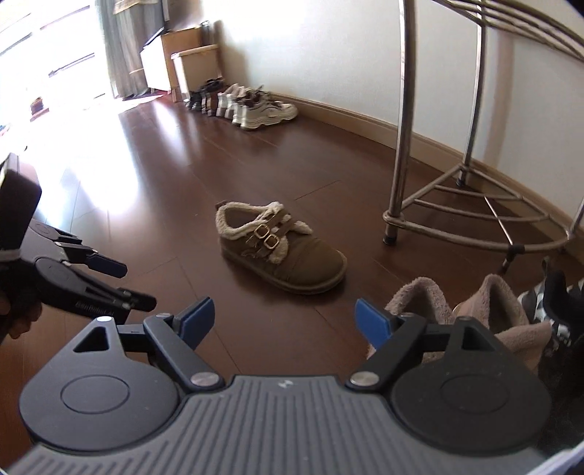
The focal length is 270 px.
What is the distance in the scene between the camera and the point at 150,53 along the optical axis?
1816mm

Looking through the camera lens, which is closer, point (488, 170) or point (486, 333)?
point (486, 333)

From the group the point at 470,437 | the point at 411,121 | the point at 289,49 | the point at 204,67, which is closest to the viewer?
the point at 470,437

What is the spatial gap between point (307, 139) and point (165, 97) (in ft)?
6.324

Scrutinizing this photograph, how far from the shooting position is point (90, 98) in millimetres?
2751

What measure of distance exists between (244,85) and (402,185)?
1.345 meters

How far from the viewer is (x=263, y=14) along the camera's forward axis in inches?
38.15

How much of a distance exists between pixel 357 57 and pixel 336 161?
395 mm

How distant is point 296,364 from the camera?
0.326 m

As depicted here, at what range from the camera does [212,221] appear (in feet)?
1.876

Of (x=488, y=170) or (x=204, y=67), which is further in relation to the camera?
(x=204, y=67)

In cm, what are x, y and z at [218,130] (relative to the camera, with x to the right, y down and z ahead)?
(-27.6, -45.0, 104.9)

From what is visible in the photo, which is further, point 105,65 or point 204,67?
point 105,65

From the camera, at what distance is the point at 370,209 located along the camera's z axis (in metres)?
0.562

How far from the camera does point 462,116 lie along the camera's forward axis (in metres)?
0.554

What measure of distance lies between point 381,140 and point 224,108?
2.497ft

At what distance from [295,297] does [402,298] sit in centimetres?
17.1

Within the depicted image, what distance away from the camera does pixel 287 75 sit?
1.076 metres

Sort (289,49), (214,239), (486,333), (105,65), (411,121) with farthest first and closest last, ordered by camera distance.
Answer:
(105,65) > (289,49) > (214,239) > (411,121) > (486,333)

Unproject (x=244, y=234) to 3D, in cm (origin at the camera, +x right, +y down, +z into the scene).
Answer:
(-6.1, -0.9, 40.3)

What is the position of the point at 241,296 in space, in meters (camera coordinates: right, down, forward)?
(-0.069, 0.086, 0.415)

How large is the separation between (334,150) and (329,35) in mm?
460

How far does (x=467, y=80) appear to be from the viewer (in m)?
0.485
